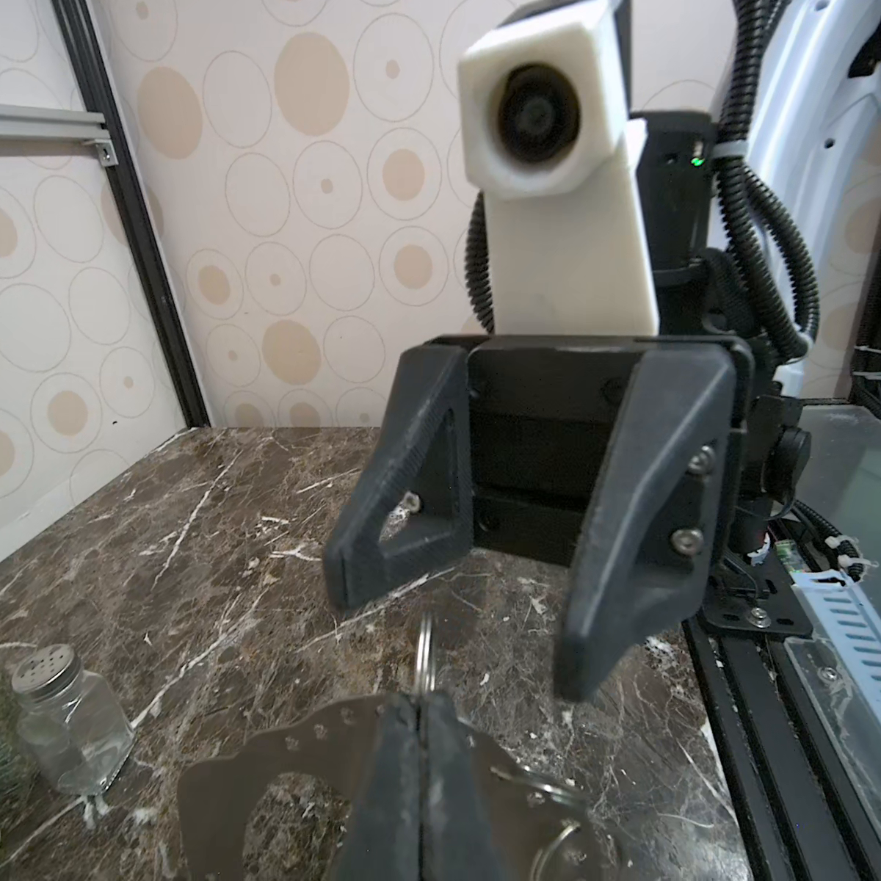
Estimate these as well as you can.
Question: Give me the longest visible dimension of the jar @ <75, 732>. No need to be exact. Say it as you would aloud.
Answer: nine centimetres

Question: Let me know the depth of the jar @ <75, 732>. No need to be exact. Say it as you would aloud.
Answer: thirty centimetres

